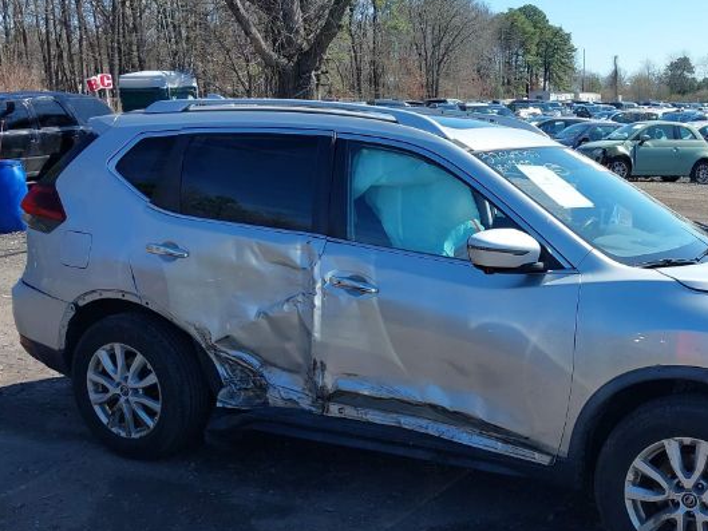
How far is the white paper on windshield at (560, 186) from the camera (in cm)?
454.7
